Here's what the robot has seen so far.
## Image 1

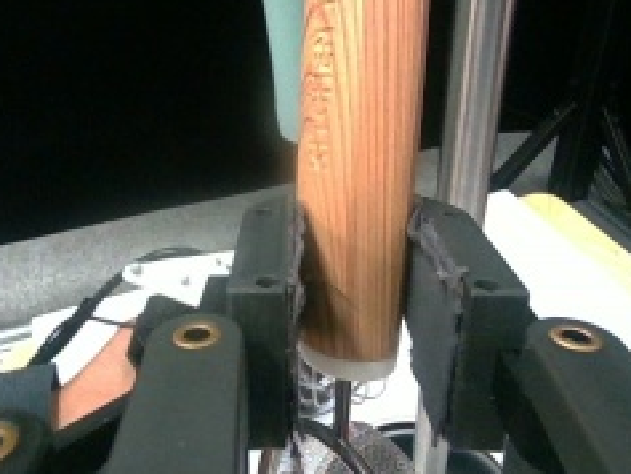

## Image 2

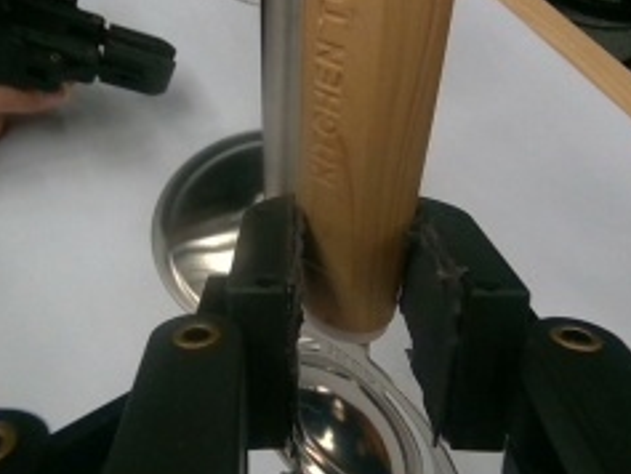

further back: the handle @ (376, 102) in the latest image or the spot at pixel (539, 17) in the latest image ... the spot at pixel (539, 17) in the latest image
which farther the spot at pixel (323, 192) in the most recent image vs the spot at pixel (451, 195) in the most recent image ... the spot at pixel (451, 195) in the most recent image
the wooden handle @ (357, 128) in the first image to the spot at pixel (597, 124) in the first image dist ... 158cm
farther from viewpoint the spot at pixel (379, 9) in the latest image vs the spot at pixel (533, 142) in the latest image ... the spot at pixel (533, 142) in the latest image
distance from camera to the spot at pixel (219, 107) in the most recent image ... 39cm
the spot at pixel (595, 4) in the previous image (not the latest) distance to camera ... 130cm
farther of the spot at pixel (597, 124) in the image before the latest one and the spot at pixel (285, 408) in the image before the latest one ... the spot at pixel (597, 124) in the image before the latest one
